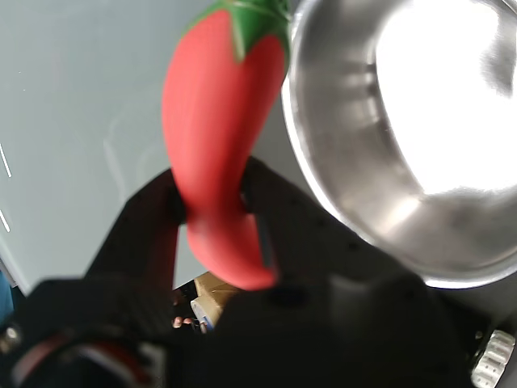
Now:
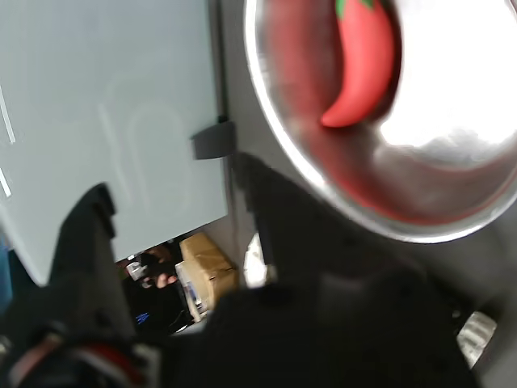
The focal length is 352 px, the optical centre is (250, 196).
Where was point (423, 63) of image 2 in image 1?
[448, 107]
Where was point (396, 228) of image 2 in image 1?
[432, 272]
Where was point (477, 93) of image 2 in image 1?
[499, 135]
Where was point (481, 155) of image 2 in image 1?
[503, 189]
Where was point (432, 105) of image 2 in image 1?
[456, 147]
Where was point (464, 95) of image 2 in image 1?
[487, 137]
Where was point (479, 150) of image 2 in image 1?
[500, 188]
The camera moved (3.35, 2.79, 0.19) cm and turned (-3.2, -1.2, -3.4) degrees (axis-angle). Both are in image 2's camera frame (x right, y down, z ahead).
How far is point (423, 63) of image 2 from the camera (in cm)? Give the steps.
Match in image 1: (448, 107)
Lens distortion: too large to triangulate
Depth ~ 22.2 cm
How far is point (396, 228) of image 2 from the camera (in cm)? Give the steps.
Match in image 1: (432, 272)
Lens distortion: too large to triangulate
Depth ~ 20.4 cm
